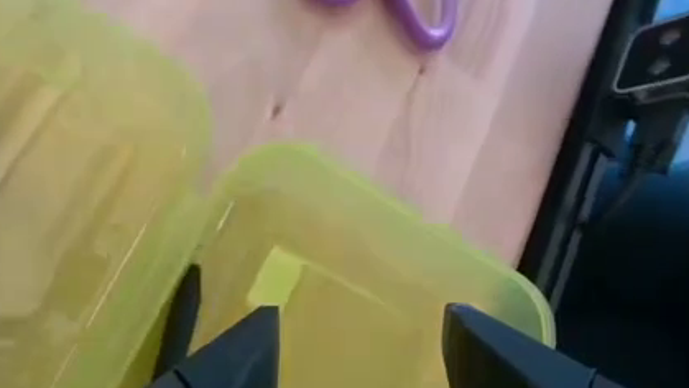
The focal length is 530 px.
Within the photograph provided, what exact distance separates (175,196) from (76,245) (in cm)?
3.9

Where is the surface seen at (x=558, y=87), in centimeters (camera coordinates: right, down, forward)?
(11.3, -5.6, 30.0)

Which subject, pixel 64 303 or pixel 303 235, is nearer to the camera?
pixel 64 303

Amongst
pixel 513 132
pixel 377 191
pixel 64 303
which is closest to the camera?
pixel 64 303

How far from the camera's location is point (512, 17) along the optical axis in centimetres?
29.0

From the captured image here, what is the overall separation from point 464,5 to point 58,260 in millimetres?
219

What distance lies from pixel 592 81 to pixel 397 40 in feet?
0.407

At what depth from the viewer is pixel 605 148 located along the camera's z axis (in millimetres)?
300

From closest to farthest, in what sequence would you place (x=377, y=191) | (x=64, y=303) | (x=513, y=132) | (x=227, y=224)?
(x=64, y=303) → (x=227, y=224) → (x=377, y=191) → (x=513, y=132)

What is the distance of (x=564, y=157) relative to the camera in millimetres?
295

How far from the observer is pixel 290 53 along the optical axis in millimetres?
225

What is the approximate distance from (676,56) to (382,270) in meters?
0.179

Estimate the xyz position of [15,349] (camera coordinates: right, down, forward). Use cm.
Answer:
(-10.8, 5.1, 16.1)

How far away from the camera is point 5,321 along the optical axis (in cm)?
16.1

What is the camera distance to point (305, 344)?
211mm

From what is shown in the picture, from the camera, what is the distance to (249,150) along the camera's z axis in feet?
0.691

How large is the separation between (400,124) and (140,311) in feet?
0.454

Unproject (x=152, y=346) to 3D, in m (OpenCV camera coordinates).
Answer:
(-0.069, 0.055, 0.182)

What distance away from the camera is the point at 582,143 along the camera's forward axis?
0.977 feet

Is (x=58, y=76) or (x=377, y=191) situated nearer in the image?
(x=58, y=76)

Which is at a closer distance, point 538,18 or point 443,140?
point 443,140

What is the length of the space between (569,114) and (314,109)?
153 millimetres

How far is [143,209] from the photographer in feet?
0.616
